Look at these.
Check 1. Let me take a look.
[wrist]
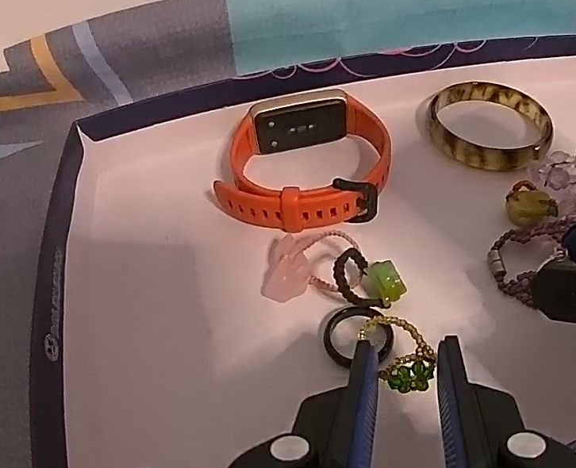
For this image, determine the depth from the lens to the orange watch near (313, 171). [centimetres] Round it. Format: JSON {"estimate_cm": 21}
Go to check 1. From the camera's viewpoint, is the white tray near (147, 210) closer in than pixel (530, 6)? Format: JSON {"estimate": true}
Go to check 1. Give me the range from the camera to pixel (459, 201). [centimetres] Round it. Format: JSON {"estimate_cm": 19}
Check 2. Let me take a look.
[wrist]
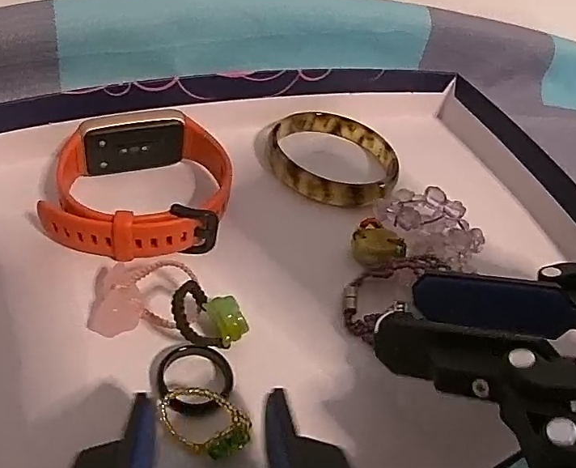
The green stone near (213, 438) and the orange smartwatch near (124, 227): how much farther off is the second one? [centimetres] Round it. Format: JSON {"estimate_cm": 3}
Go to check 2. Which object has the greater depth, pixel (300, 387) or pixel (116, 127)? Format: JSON {"estimate": "pixel (116, 127)"}
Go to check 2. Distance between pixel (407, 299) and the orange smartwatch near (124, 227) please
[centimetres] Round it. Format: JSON {"estimate_cm": 10}
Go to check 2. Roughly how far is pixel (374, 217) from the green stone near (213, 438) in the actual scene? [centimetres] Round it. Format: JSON {"estimate_cm": 12}
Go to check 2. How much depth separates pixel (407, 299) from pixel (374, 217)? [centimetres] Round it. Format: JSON {"estimate_cm": 3}
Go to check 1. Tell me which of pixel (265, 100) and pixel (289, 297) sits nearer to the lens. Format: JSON {"estimate": "pixel (289, 297)"}
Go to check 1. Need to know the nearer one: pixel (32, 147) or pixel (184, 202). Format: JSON {"estimate": "pixel (184, 202)"}
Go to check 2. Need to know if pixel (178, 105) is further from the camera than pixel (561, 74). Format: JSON {"estimate": false}
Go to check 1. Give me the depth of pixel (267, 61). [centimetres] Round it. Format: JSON {"estimate_cm": 28}
